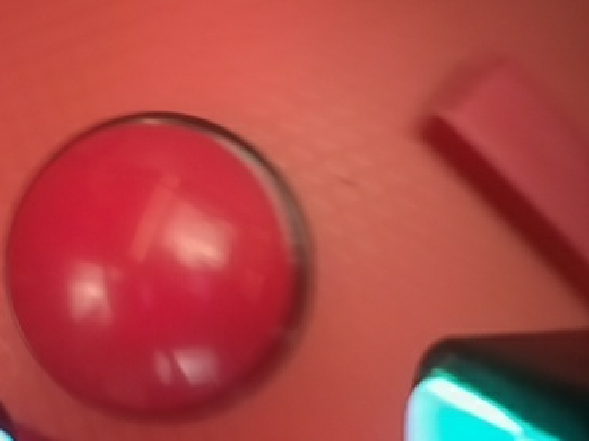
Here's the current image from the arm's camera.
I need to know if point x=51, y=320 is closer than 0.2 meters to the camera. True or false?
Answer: true
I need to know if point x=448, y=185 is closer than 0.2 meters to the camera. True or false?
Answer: true
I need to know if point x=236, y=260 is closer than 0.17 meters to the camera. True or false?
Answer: true
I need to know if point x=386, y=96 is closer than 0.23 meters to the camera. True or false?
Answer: true
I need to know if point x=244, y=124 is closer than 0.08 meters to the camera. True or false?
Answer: false
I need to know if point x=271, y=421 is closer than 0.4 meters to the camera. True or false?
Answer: true
